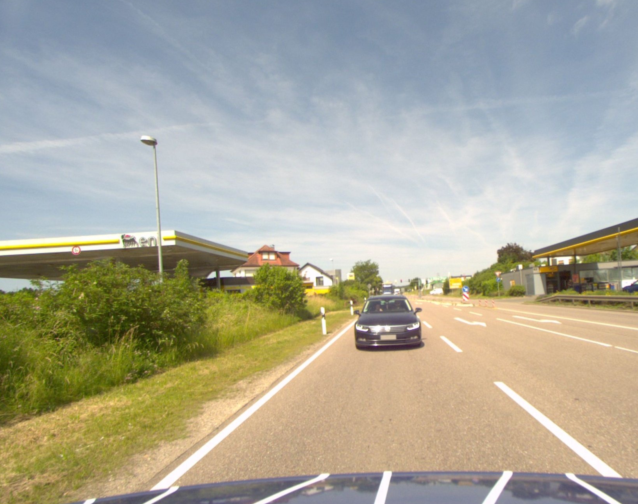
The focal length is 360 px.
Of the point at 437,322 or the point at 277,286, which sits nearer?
the point at 437,322

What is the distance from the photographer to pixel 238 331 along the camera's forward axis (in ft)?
44.8

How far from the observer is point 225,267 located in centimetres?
4303

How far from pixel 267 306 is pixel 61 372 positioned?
13.0m

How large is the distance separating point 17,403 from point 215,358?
524cm

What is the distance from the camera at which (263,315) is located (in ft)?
56.5

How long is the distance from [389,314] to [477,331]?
4.35 m

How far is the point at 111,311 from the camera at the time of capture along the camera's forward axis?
28.2 ft

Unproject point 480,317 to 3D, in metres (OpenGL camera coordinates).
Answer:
(9.18, -3.62, -18.49)

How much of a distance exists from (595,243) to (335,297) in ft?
86.1

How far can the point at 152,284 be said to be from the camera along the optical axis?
10711 millimetres

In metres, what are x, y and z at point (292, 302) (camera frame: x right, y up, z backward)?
(-1.34, -2.96, -20.88)

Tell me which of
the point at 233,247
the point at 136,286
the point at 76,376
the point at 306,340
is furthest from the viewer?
the point at 233,247

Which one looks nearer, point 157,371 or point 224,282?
point 157,371

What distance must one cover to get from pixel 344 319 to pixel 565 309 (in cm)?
1435

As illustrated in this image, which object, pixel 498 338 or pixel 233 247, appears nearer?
pixel 498 338

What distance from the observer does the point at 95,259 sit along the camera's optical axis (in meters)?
31.5

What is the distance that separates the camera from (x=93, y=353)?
27.4ft

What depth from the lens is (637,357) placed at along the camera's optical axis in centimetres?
628

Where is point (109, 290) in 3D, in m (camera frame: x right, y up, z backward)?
(-4.64, -0.96, -9.23)

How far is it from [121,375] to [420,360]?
6.15 meters

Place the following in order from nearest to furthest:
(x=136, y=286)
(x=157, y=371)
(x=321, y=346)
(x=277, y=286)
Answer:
1. (x=157, y=371)
2. (x=136, y=286)
3. (x=321, y=346)
4. (x=277, y=286)

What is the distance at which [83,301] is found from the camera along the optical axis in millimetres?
7807
